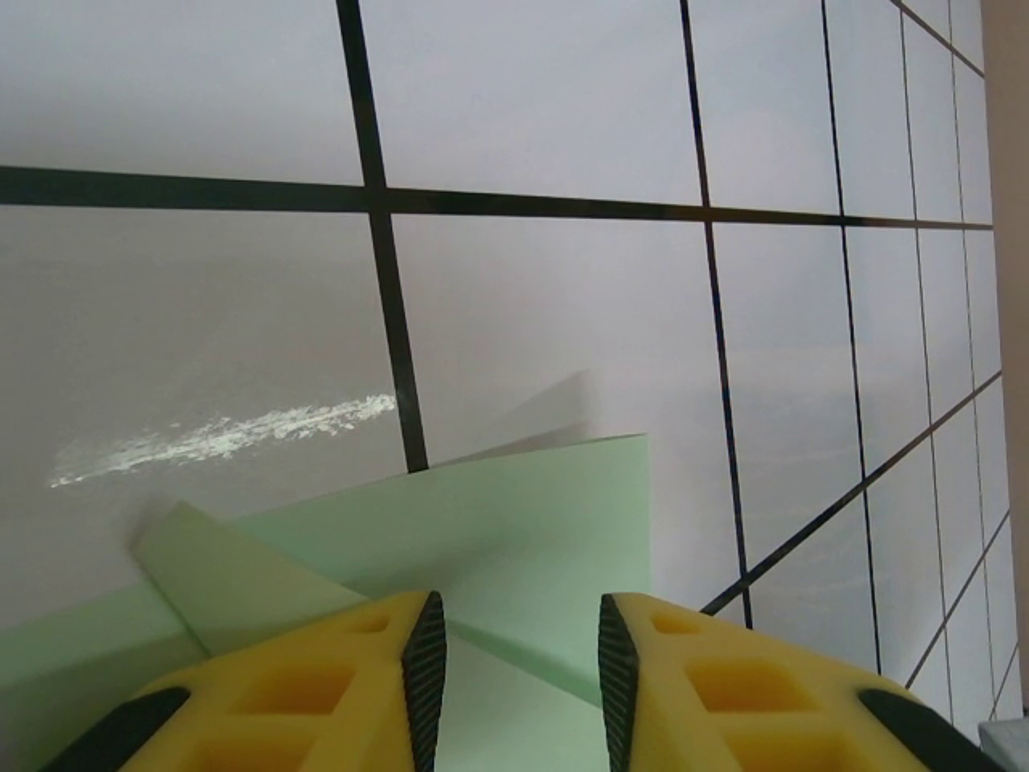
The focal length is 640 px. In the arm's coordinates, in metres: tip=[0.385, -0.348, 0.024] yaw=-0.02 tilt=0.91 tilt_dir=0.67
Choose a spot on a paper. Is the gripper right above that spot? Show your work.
Paper: at (515, 531)
Going straight down, the gripper lands at: (456, 602)
Offset right in the picture ≈ 0.014 m
Offset up in the picture ≈ 0.010 m
Picture right, in the arm's axes = (cos(yaw), sin(yaw)) = (cos(-0.02), sin(-0.02)) = (1.000, -0.020)
Picture up, in the arm's axes = (-sin(yaw), cos(yaw)) = (0.020, 1.000)
Move = offset right * picture right + offset up * picture up = 0.014 * (1.000, -0.020) + 0.010 * (0.020, 1.000) = (0.014, 0.010) m
Target = tip + move = (0.385, -0.348) + (0.014, 0.010) = (0.399, -0.338) m
Distance to move = sqrt(0.014^2 + 0.010^2) = 0.017 m
Lined up (within 0.02 m)? 0.017 < 0.02, so yes
